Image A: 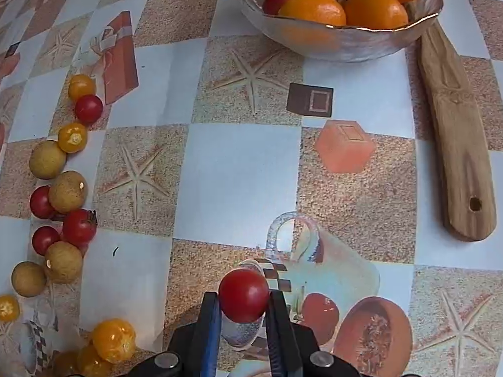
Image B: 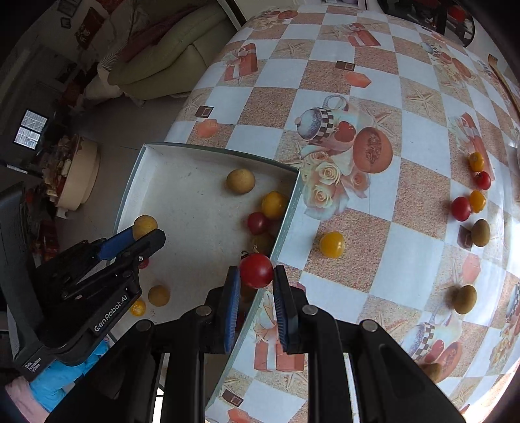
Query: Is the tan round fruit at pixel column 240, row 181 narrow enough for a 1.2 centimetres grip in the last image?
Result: No.
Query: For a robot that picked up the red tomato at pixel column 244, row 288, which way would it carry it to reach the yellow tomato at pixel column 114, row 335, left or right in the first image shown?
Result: Left.
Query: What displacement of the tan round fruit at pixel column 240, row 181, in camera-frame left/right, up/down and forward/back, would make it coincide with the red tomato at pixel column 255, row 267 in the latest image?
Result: 1.3 centimetres right, then 6.4 centimetres down, then 6.1 centimetres back.
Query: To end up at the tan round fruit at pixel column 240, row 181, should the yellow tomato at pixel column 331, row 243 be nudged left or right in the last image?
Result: Left.
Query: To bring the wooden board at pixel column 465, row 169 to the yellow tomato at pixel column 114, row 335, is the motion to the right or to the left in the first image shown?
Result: Left.
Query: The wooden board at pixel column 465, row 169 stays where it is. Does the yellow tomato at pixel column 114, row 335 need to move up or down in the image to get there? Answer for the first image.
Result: Up.
